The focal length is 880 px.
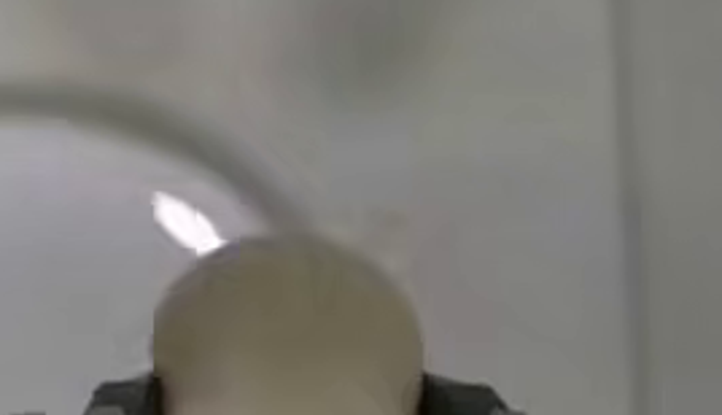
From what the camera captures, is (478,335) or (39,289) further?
(478,335)

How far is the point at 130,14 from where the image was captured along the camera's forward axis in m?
0.43

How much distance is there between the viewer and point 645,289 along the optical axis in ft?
1.66

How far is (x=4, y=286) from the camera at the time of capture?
1.304 feet

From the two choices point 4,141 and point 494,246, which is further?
point 494,246

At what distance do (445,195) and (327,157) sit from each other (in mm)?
68

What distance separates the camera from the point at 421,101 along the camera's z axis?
0.48 meters

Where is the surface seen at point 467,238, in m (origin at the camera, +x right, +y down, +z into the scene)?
(0.054, 0.016, 0.479)

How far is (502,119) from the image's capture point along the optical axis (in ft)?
1.61

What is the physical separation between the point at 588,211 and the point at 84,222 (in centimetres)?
27.1

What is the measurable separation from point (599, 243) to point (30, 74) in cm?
31.4

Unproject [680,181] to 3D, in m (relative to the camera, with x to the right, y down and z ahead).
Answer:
(0.166, -0.014, 0.488)

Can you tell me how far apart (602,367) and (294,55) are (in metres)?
0.23

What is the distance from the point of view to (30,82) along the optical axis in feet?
1.35

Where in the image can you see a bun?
(289, 357)

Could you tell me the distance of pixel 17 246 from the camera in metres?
0.40

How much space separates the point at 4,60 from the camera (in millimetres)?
410
